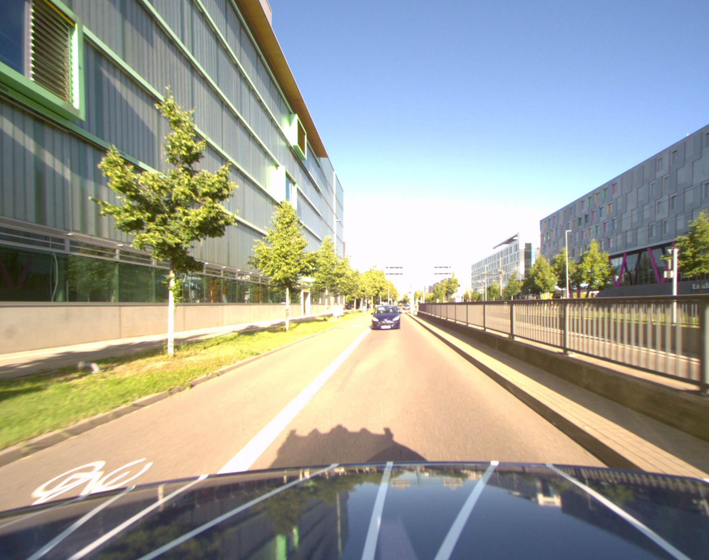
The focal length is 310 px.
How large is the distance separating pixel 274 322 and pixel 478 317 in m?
18.4

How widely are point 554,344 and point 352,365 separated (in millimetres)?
5043

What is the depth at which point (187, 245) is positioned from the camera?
894 centimetres

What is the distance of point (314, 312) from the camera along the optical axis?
4223 centimetres

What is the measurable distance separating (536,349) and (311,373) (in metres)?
5.18

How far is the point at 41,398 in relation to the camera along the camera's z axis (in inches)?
234

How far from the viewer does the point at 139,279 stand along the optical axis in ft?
66.3

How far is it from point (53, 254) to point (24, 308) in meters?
1.91

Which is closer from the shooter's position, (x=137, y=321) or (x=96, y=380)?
(x=96, y=380)

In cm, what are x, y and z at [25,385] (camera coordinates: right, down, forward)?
(-655, 217, 690)

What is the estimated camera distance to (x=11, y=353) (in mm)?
9882

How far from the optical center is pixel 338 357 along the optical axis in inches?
384

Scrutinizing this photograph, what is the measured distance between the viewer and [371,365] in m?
8.27

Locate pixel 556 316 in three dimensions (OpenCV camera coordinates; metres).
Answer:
(3.83, 0.69, 5.41)

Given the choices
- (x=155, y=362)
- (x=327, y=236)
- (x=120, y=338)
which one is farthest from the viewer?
(x=327, y=236)

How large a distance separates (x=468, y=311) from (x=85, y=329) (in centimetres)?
1407

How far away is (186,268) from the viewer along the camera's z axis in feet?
33.1

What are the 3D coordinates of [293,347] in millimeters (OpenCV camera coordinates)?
(-2358, 2752, 12583)

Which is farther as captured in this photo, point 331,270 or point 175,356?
point 331,270

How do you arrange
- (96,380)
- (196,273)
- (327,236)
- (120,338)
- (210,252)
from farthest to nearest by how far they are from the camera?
(327,236) > (210,252) > (120,338) > (196,273) > (96,380)

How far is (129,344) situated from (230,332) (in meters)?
5.13

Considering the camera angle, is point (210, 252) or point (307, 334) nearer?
point (307, 334)

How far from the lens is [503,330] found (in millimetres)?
8036
